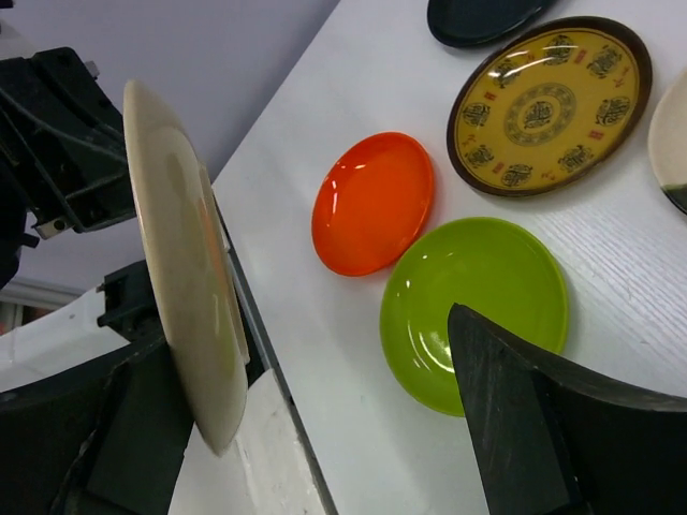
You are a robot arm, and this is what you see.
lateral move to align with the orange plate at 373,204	Right by 1.3 inches.
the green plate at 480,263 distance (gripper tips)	8.3 inches.
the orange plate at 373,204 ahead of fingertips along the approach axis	9.3 inches.
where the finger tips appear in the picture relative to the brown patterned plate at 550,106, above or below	Below.
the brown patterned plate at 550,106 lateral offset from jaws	Right by 6.5 inches.
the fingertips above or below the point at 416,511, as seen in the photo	Above.
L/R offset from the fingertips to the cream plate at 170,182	Left by 1.6 inches.
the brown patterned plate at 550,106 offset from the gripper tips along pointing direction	8.7 inches.
